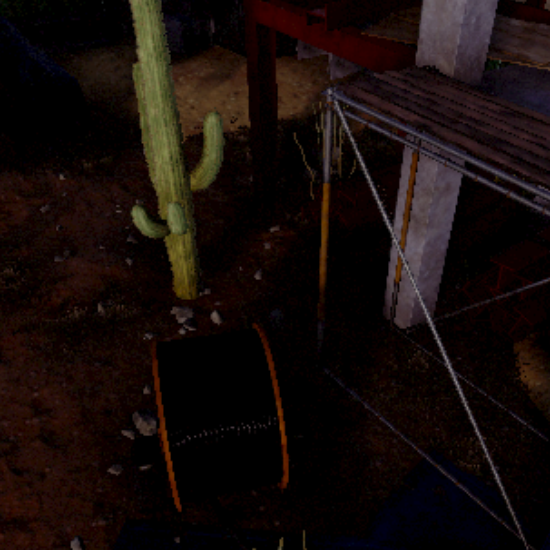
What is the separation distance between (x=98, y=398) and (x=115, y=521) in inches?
78.8

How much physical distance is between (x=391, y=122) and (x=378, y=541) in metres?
4.39

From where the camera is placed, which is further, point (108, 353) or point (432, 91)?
point (108, 353)

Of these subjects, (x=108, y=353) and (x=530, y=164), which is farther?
(x=108, y=353)

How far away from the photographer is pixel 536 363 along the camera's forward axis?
8366mm

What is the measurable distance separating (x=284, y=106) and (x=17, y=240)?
8.06m

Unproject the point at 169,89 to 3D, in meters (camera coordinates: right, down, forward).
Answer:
(-1.27, -2.32, 8.10)

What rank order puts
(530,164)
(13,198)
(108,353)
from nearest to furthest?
(530,164)
(108,353)
(13,198)

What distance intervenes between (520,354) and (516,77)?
4048 mm

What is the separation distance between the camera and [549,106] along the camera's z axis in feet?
22.0

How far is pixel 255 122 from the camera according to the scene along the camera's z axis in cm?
1097

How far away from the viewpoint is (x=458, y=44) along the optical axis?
670 centimetres

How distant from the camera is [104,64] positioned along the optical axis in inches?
741

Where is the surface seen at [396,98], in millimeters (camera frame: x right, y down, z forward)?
(1266, -1754, 6007)

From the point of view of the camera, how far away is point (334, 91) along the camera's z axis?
6167 millimetres

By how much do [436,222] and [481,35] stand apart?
2.41 meters

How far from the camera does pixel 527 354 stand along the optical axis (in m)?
8.59

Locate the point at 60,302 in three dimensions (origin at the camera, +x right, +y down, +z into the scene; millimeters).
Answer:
(-3286, 500, 9807)

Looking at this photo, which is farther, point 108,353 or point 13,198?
point 13,198

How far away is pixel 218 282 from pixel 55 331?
2.62m

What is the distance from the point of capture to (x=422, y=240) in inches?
323

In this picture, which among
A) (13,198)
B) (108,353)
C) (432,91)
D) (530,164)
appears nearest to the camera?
(530,164)

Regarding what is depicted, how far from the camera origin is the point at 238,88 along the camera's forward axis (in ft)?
56.0
